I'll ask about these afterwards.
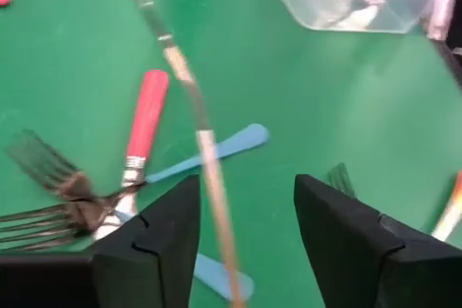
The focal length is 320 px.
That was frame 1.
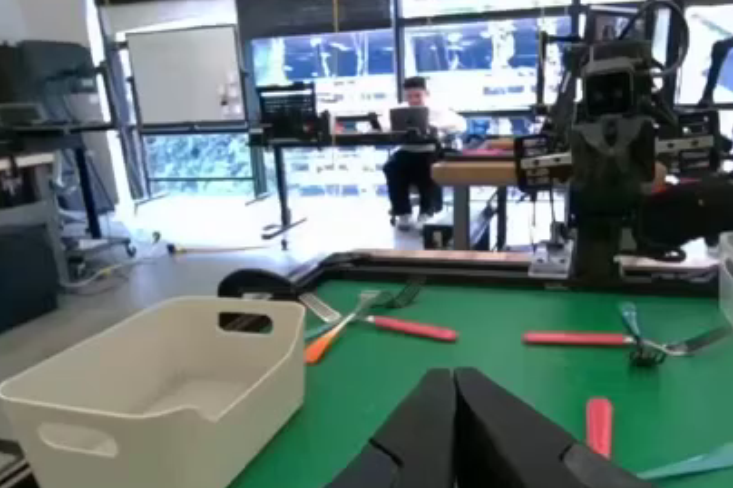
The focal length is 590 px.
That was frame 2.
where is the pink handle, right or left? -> Right
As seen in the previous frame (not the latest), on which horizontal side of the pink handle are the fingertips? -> Right
